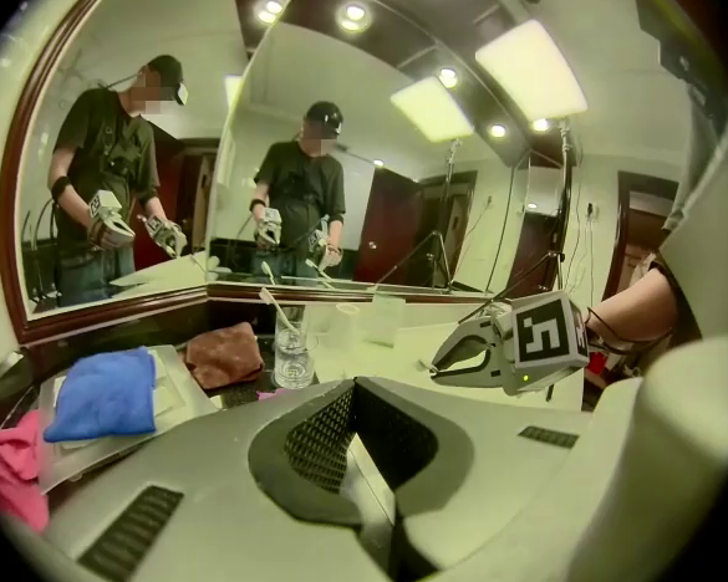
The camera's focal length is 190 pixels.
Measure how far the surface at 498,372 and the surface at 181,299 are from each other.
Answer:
around 54.3 cm
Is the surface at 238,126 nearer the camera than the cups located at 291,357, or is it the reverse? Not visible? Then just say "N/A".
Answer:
the cups located at 291,357
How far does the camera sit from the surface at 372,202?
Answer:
around 188.7 cm
